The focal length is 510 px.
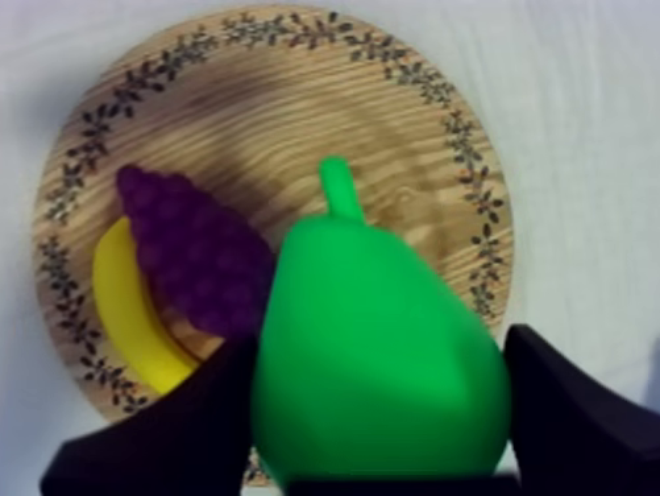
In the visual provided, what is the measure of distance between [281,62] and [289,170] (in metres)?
0.07

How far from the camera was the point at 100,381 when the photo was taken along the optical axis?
0.32 m

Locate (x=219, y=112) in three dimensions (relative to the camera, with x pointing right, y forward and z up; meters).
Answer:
(-0.071, 0.310, 0.085)

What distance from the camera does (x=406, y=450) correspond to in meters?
0.10

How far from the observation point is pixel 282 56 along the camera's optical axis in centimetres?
30.9

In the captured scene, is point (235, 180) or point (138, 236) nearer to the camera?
point (138, 236)

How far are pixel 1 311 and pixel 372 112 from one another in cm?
29.4

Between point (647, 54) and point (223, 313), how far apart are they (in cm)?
40.9

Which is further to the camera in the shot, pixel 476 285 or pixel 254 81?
pixel 476 285

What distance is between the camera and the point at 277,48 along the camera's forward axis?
1.008ft

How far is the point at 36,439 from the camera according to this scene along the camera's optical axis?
31.9cm

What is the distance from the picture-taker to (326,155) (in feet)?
1.07

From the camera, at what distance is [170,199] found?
277 millimetres

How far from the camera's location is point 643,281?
38.9 cm

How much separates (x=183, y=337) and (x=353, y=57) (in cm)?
21.5

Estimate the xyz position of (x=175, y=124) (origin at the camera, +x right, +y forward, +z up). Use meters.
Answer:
(-0.098, 0.305, 0.077)

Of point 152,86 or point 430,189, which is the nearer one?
point 152,86

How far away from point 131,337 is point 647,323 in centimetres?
42.2

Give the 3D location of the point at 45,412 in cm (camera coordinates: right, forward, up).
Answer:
(-21.1, 31.8, -11.9)

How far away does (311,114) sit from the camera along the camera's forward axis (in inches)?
12.65

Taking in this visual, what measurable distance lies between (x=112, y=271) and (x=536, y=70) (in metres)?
0.33
